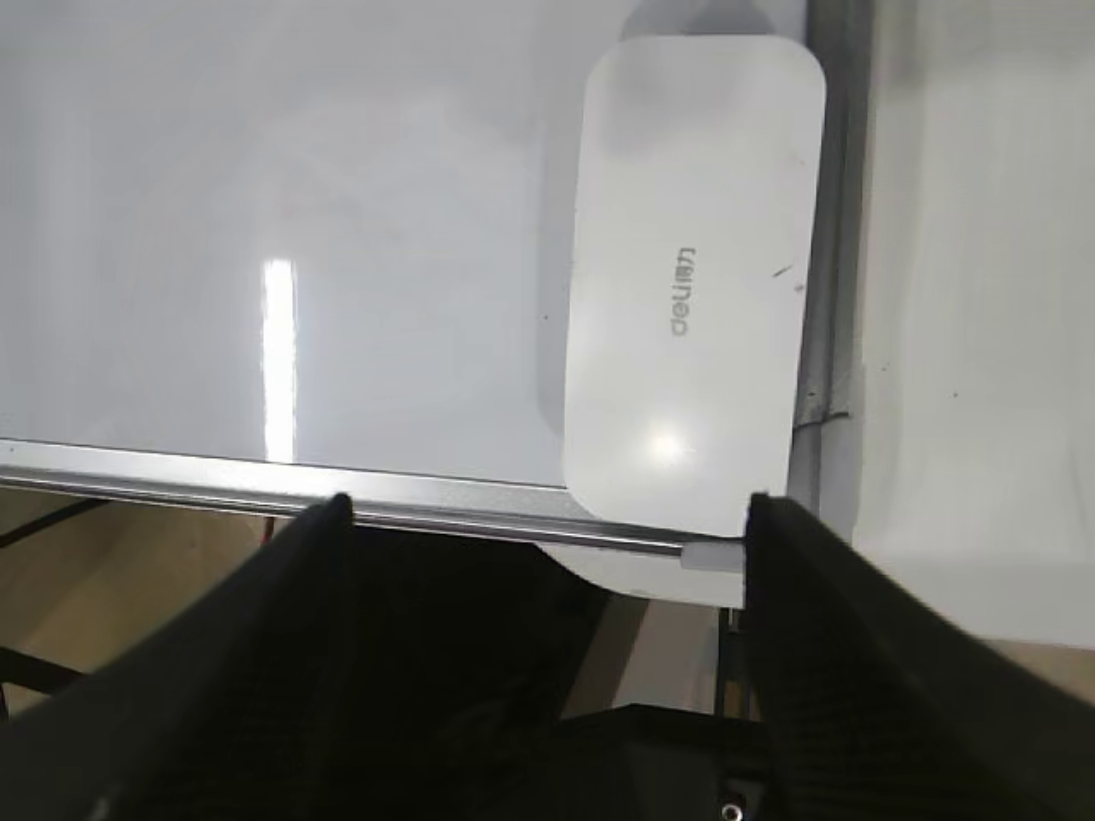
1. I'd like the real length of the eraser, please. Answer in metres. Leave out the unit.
0.133
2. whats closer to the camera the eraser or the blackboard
eraser
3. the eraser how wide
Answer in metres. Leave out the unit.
0.061
